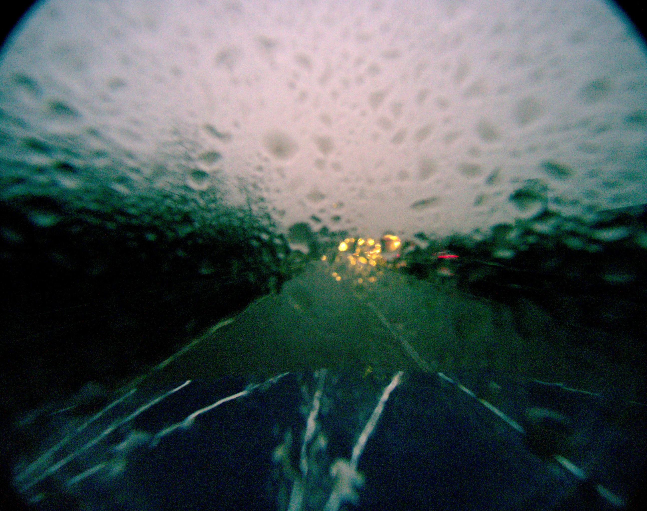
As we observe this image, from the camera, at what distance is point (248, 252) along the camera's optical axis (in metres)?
37.4

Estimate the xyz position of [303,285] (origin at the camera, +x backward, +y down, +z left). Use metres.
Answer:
(-12.70, 1.51, 1.16)

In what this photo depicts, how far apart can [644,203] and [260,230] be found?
58856mm

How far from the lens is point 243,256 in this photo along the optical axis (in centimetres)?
3486

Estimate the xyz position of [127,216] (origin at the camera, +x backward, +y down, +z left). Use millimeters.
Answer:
(-17606, -3245, 15309)

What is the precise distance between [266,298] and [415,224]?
24.0 feet

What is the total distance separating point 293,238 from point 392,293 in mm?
66186

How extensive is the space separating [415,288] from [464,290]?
196cm

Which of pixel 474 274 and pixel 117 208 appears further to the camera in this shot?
pixel 117 208

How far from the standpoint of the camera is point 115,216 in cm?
1755

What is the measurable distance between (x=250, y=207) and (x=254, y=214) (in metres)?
3.20

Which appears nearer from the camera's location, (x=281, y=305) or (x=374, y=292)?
(x=281, y=305)

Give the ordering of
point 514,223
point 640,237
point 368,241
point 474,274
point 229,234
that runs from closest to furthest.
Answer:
point 514,223 < point 368,241 < point 474,274 < point 640,237 < point 229,234

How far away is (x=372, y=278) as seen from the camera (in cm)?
1509

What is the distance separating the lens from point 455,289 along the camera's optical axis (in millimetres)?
9957

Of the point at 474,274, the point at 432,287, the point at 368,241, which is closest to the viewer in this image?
the point at 368,241

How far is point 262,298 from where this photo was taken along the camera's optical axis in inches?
360

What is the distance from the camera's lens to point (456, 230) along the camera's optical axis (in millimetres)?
48588

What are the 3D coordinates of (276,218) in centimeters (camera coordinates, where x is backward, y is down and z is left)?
(-4281, -739, 906)

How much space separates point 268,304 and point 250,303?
66 centimetres

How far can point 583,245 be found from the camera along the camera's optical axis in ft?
63.0

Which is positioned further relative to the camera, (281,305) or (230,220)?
(230,220)

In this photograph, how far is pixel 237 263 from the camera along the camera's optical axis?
3486 centimetres
